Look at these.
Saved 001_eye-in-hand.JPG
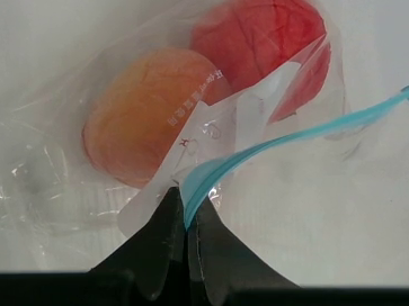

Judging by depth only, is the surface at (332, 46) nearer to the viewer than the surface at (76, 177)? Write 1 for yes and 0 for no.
0

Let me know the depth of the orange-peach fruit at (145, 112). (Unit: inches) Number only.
7.1

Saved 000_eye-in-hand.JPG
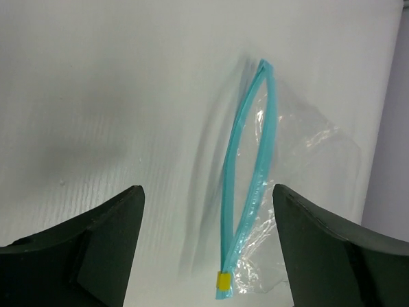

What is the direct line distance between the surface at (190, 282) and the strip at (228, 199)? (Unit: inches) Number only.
3.4

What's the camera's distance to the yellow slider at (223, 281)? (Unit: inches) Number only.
8.7

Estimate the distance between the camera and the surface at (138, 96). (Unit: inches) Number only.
7.5

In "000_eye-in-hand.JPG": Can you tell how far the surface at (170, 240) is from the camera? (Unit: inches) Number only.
8.9

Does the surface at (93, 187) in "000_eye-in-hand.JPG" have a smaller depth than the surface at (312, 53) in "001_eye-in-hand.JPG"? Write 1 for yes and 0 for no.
1

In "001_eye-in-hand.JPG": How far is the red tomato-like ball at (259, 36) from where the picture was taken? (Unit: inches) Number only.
7.9

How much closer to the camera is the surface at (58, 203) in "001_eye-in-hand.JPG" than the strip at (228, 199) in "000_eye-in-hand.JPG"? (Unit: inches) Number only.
2.1

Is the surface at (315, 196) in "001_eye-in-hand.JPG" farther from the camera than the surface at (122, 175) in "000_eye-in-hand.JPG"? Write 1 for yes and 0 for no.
1

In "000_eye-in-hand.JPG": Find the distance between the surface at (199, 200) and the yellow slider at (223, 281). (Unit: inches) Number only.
2.8

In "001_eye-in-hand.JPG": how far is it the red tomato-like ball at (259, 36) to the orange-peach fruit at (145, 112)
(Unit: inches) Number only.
2.5

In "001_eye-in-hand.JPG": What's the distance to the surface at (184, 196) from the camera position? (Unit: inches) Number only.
5.2

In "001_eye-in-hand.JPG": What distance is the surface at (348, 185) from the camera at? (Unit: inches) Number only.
12.1

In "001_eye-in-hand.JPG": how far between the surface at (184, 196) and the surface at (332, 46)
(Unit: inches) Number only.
8.1

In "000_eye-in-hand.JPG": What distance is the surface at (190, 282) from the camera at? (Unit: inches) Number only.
9.9

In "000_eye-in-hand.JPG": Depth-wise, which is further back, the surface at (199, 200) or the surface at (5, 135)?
surface at (199, 200)

